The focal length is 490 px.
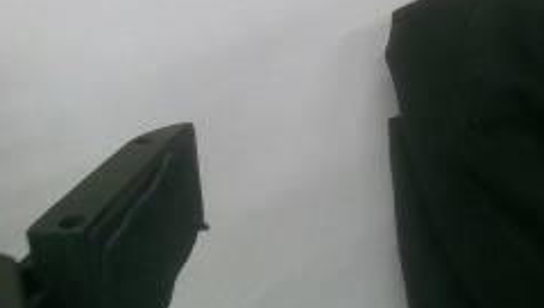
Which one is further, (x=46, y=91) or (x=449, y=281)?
(x=46, y=91)

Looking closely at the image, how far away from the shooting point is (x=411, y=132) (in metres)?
0.180

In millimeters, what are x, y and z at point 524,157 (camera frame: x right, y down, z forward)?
(90, 2, 165)

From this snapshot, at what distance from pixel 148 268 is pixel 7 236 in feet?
0.373

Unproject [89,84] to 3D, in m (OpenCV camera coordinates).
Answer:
(-0.070, -0.027, 0.202)

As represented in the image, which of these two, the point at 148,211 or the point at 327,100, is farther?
the point at 327,100

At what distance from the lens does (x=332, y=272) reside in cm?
16.3

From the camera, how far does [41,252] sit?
0.229 feet

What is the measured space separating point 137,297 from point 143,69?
0.467 ft

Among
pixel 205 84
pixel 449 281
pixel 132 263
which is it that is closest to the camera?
pixel 132 263

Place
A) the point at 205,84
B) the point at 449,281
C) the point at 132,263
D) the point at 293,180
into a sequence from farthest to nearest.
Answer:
the point at 205,84
the point at 293,180
the point at 449,281
the point at 132,263

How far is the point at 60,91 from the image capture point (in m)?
0.201

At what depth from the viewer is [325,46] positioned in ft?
0.685

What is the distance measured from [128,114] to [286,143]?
0.061 meters

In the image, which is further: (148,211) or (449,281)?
(449,281)

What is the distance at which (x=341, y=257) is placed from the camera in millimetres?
165

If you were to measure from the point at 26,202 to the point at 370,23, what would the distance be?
0.491 ft

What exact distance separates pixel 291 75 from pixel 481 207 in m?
0.090

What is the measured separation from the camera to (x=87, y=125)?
0.193 metres

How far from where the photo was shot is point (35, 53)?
8.29 inches

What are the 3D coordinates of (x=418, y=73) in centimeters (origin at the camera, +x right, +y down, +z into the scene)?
(5.8, -3.2, 18.8)

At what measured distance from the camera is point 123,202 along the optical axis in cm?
7.5

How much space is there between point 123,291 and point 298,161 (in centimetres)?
11.3
